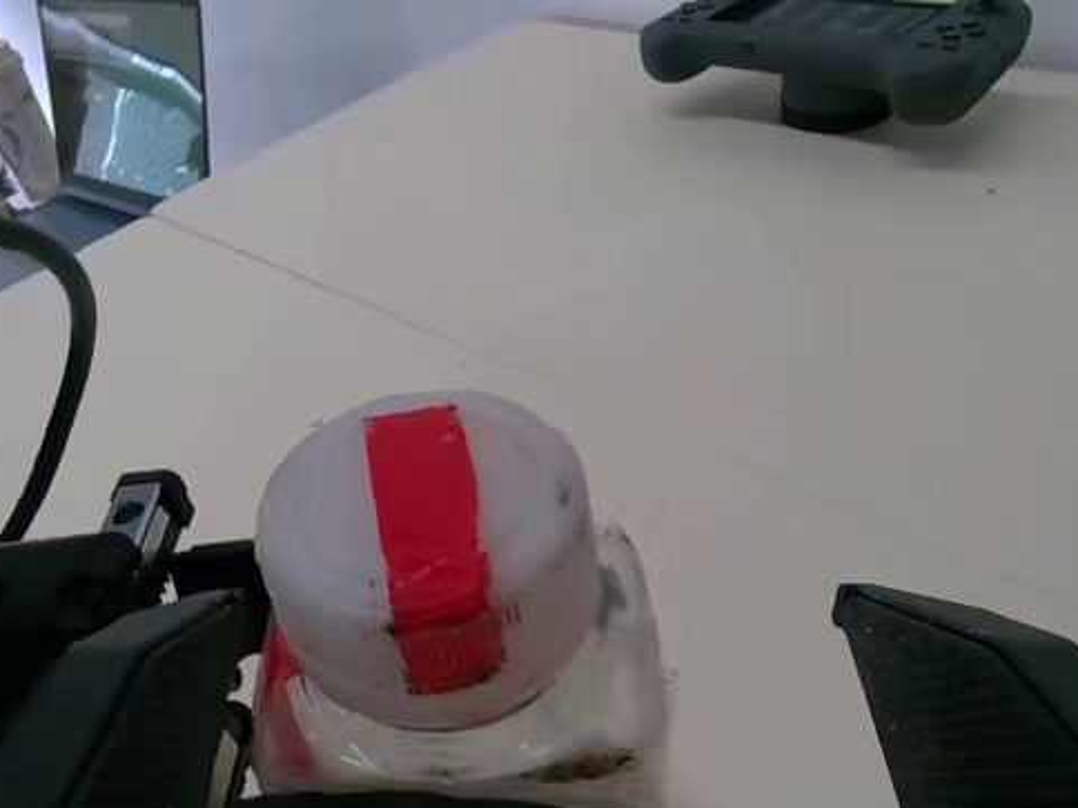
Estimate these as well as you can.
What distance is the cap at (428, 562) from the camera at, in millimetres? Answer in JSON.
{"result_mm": 87}
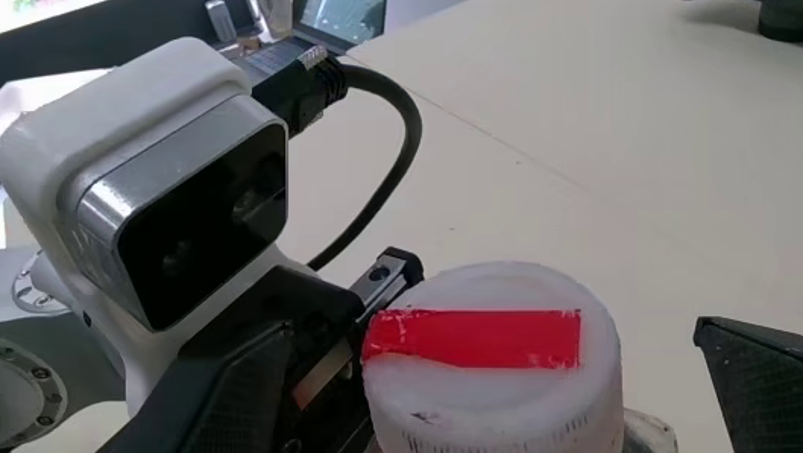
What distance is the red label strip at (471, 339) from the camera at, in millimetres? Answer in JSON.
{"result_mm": 101}
